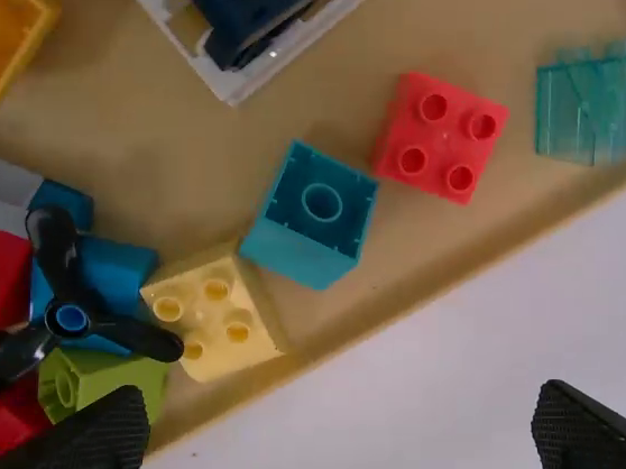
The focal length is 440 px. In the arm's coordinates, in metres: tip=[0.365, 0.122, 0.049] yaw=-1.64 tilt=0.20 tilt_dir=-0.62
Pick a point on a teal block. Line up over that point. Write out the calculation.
Teal block: pixel (311, 228)
Where the gripper would land: (321, 286)
Gap right in the picture ≈ -0.004 m
Gap up in the picture ≈ 0.028 m
Picture right, in the arm's axes = (cos(yaw), sin(yaw)) = (cos(-1.64), sin(-1.64)) = (-0.069, -0.998)
Picture up, in the arm's axes = (-sin(yaw), cos(yaw)) = (0.998, -0.069)
Move = gap right * picture right + gap up * picture up = -0.004 * (-0.069, -0.998) + 0.028 * (0.998, -0.069) = (0.028, 0.002) m
New position = tip + move = (0.365, 0.122) + (0.028, 0.002) = (0.393, 0.124) m
Length of the move = sqrt(0.028^2 + 0.002^2) = 0.028 m
Lined up to begin with (within 0.02 m)? 0.028 >= 0.02, so no
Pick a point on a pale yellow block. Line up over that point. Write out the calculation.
Pale yellow block: pixel (215, 315)
Where the gripper would land: (321, 286)
Gap right in the picture ≈ -0.036 m
Gap up in the picture ≈ -0.001 m
Picture right, in the arm's axes = (cos(yaw), sin(yaw)) = (cos(-1.64), sin(-1.64)) = (-0.069, -0.998)
Picture up, in the arm's axes = (-sin(yaw), cos(yaw)) = (0.998, -0.069)
Move = gap right * picture right + gap up * picture up = -0.036 * (-0.069, -0.998) + (-0.001) * (0.998, -0.069) = (0.001, 0.036) m
New position = tip + move = (0.365, 0.122) + (0.001, 0.036) = (0.366, 0.158) m
Length of the move = sqrt(0.001^2 + 0.036^2) = 0.036 m
Lined up to begin with (within 0.02 m)? 0.036 >= 0.02, so no
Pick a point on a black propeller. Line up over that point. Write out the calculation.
Black propeller: pixel (67, 318)
Where the gripper would land: (321, 286)
Gap right in the picture ≈ -0.078 m
Gap up in the picture ≈ 0.003 m
Picture right, in the arm's axes = (cos(yaw), sin(yaw)) = (cos(-1.64), sin(-1.64)) = (-0.069, -0.998)
Picture up, in the arm's axes = (-sin(yaw), cos(yaw)) = (0.998, -0.069)
Move = gap right * picture right + gap up * picture up = -0.078 * (-0.069, -0.998) + 0.003 * (0.998, -0.069) = (0.008, 0.078) m
New position = tip + move = (0.365, 0.122) + (0.008, 0.078) = (0.373, 0.200) m
Length of the move = sqrt(0.008^2 + 0.078^2) = 0.078 m
Lined up to begin with (within 0.02 m)? 0.078 >= 0.02, so no
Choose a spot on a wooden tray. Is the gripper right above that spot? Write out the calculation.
Wooden tray: pixel (421, 293)
Where the gripper would land: (321, 286)
Gap right in the picture ≈ 0.037 m
Gap up in the picture ≈ -0.003 m
Picture right, in the arm's axes = (cos(yaw), sin(yaw)) = (cos(-1.64), sin(-1.64)) = (-0.069, -0.998)
Picture up, in the arm's axes = (-sin(yaw), cos(yaw)) = (0.998, -0.069)
Move = gap right * picture right + gap up * picture up = 0.037 * (-0.069, -0.998) + (-0.003) * (0.998, -0.069) = (-0.006, -0.037) m
New position = tip + move = (0.365, 0.122) + (-0.006, -0.037) = (0.359, 0.085) m
Length of the move = sqrt((-0.006)^2 + (-0.037)^2) = 0.037 m
Lined up (within 0.02 m)? 0.037 >= 0.02, so no
